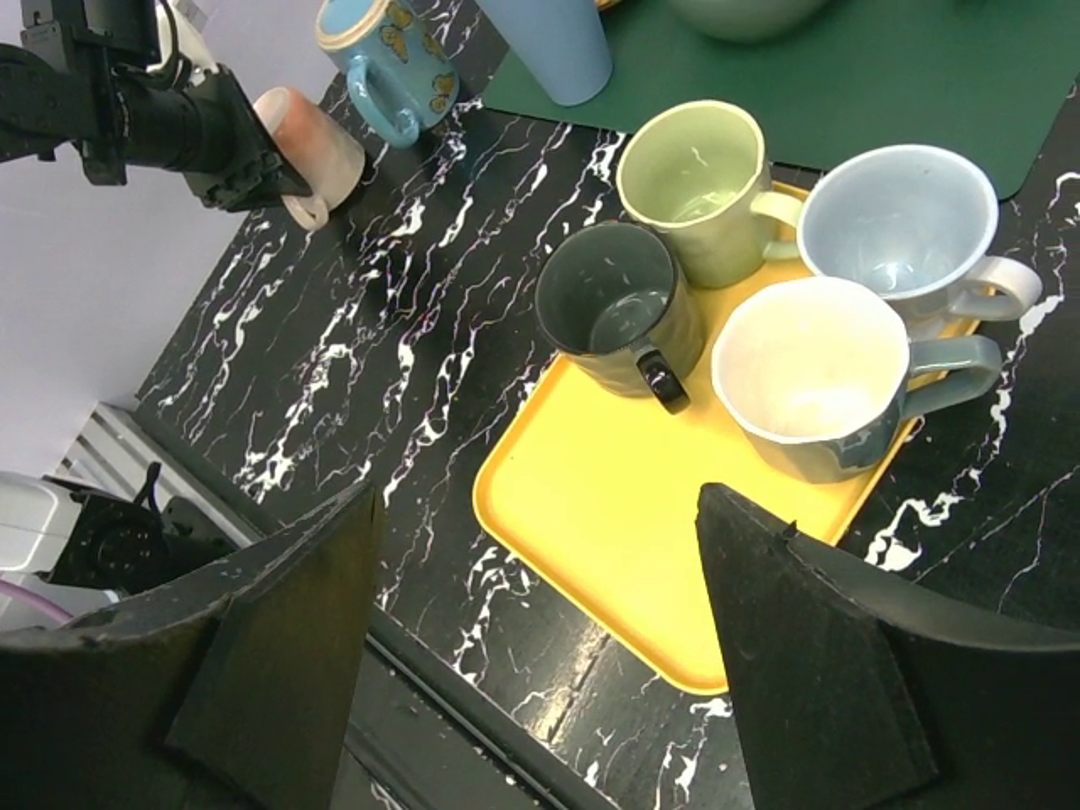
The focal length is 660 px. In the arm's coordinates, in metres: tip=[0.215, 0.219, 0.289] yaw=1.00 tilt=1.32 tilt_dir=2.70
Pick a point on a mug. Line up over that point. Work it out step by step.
Mug: pixel (692, 178)
Going straight down, the gripper lands at: (757, 620)
Error right in the image ~ 0.004 m
Error up in the image ~ 0.271 m
Image right, in the arm's axes = (cos(yaw), sin(yaw)) = (cos(1.00), sin(1.00)) = (0.540, 0.841)
Image up, in the arm's axes = (-sin(yaw), cos(yaw)) = (-0.841, 0.540)
Move = error right * image right + error up * image up = 0.004 * (0.540, 0.841) + 0.271 * (-0.841, 0.540) = (-0.226, 0.150) m
New position = tip + move = (0.215, 0.219) + (-0.226, 0.150) = (-0.011, 0.369) m
Distance to move = sqrt((-0.226)**2 + 0.150**2) = 0.271 m
Lined up already (within 0.02 m)? 0.271 >= 0.02, so no
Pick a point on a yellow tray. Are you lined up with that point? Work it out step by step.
Yellow tray: pixel (594, 476)
Going straight down, the gripper lands at: (757, 620)
Error right in the image ~ -0.093 m
Error up in the image ~ 0.097 m
Image right, in the arm's axes = (cos(yaw), sin(yaw)) = (cos(1.00), sin(1.00)) = (0.540, 0.841)
Image up, in the arm's axes = (-sin(yaw), cos(yaw)) = (-0.841, 0.540)
Move = error right * image right + error up * image up = -0.093 * (0.540, 0.841) + 0.097 * (-0.841, 0.540) = (-0.132, -0.026) m
New position = tip + move = (0.215, 0.219) + (-0.132, -0.026) = (0.083, 0.193) m
Distance to move = sqrt((-0.132)**2 + (-0.026)**2) = 0.135 m
Lined up (within 0.02 m)? 0.135 >= 0.02, so no
